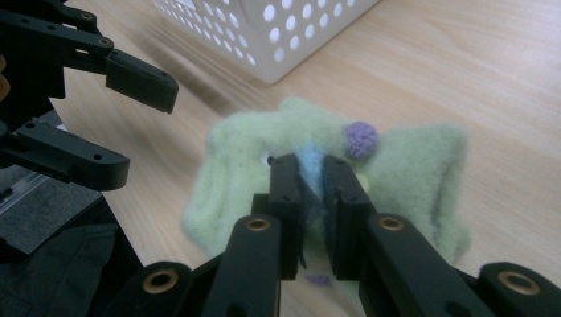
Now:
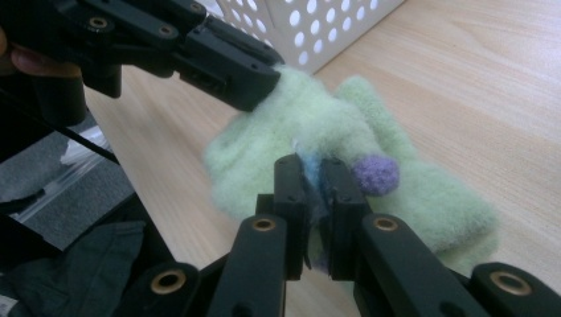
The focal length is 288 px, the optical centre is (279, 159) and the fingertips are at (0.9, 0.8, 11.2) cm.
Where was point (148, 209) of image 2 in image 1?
[116, 213]
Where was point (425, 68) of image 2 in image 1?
[401, 66]
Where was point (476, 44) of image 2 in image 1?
[452, 44]
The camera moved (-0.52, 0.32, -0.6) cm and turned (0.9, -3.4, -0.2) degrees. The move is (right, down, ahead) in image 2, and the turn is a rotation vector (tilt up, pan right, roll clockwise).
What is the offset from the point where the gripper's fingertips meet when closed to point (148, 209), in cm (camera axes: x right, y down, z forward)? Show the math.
Same point in image 1: (116, 213)
Lens distortion: small
Without the rotation = (116, 213) rotated by (-0.9, 3.4, 0.2) degrees = (137, 215)
Parallax in x = 137 − 148 = -11 px
Pixels from centre = 137 − 279 = -142 px
Depth = (focal length × move right − pixels from centre × move ahead) ÷ parallax = (288 × (-0.52) − (-142) × (-0.6)) ÷ (-11) = (-149.76 − 85.2) ÷ (-11) = -234.96 ÷ (-11) = 21.4 cm
Right of the camera = (x − centre x) × depth ÷ focal length = (148 − 279) × 21.4 ÷ 288 = -9.7 cm
Down from the camera = (y − centre y) × depth ÷ focal length = (209 − 159) × 21.4 ÷ 288 = 3.7 cm
Offset = (right, down, depth) − fingertips = (-9.7, 3.7, 21.4) − (0.9, 0.8, 11.2) = (-10.6, 2.9, 10.2) cm
Between the fingers? no
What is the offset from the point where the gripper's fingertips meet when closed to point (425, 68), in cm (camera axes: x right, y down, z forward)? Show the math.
Same point in image 1: (401, 66)
Lens distortion: small
Without the rotation = (401, 66) rotated by (-0.9, 3.4, 0.2) degrees = (421, 69)
Parallax in x = 421 − 425 = -4 px, too small to triangulate
Depth ≈ 20.0 cm
Right of the camera = (x − centre x) × depth ÷ focal length = (425 − 279) × 20.0 ÷ 288 = 10.1 cm
Down from the camera = (y − centre y) × depth ÷ focal length = (68 − 159) × 20.0 ÷ 288 = -6.3 cm
Offset = (right, down, depth) − fingertips = (10.1, -6.3, 20.0) − (0.9, 0.8, 11.2) = (9.2, -7.1, 8.8) cm
Between the fingers? no
